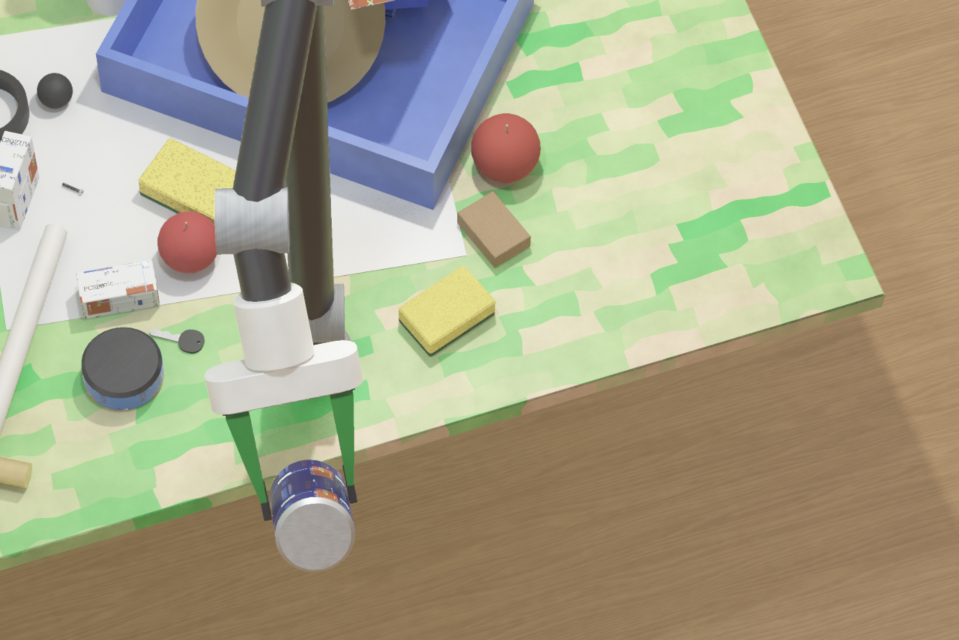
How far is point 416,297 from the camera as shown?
3329mm

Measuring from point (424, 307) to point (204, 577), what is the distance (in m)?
0.758

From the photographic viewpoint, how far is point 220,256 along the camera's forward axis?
3.381m

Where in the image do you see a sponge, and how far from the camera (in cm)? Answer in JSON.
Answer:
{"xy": [446, 311], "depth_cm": 332.1}

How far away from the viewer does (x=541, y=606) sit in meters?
3.927

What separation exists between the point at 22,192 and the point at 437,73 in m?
0.486

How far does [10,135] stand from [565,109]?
614 millimetres

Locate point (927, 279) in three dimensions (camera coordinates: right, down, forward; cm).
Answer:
(59.8, -5.5, 417.5)

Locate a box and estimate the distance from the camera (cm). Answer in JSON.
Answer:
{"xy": [118, 289], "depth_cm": 331.6}

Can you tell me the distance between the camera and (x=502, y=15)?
3.454m

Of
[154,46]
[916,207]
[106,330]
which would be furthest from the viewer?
[916,207]

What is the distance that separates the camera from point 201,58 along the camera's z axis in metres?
3.505

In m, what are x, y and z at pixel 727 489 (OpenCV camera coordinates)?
(0.319, 0.218, 4.013)

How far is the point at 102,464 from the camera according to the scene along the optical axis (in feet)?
10.679

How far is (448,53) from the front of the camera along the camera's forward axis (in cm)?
351.4

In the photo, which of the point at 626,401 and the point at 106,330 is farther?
the point at 626,401

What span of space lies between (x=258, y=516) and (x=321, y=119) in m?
1.124

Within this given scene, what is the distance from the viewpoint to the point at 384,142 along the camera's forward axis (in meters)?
3.454
